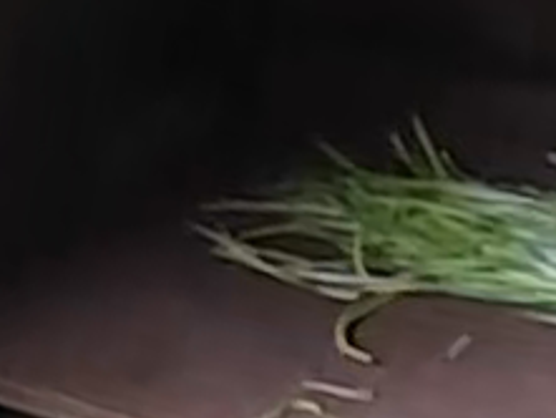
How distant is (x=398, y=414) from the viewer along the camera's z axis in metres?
1.248

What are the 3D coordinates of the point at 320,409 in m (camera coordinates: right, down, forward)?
(0.032, 0.151, 1.221)

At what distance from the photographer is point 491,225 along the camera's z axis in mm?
1579

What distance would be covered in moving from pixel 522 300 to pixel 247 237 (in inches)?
10.31

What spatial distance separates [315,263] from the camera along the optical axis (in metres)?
1.501

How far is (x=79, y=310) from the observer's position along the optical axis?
1.354 meters

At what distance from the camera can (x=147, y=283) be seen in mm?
1402

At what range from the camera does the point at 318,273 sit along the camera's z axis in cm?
148.0

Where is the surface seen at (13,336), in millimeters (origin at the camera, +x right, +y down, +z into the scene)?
(-210, 101, 1288)

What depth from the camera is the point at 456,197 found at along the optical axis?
5.340 ft

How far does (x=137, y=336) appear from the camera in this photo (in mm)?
1326

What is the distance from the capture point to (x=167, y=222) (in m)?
1.519

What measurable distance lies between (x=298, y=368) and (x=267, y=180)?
35.0cm

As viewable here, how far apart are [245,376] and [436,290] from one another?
0.277 m

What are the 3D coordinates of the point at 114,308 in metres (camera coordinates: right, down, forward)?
(-0.138, 0.084, 1.366)
